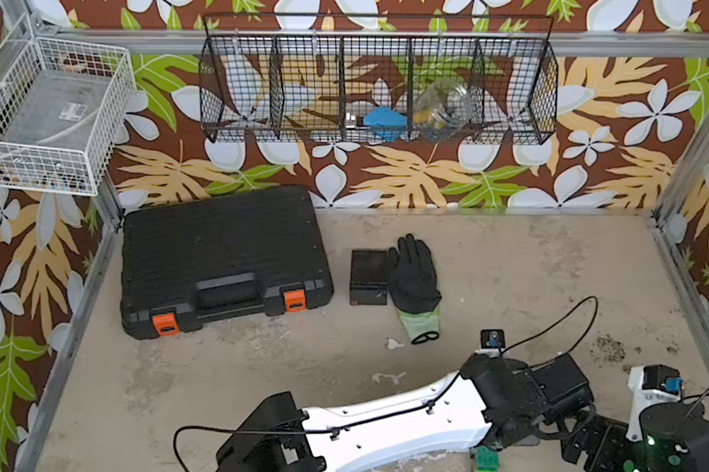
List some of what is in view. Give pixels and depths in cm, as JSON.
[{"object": "small black box", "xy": [371, 273], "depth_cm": 109.3}, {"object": "blue object in basket", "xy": [389, 125], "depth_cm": 95.4}, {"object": "black wire basket", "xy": [276, 79], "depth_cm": 98.5}, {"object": "black plastic tool case", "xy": [231, 255], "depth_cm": 108.5}]
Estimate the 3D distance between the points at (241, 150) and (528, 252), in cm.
61.2
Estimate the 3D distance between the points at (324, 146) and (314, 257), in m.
0.232
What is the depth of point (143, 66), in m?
0.999
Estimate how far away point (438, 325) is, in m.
1.038
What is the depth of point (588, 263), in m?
1.150
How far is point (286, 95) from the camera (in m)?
1.010
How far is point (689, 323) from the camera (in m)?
1.083
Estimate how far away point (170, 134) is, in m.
1.110
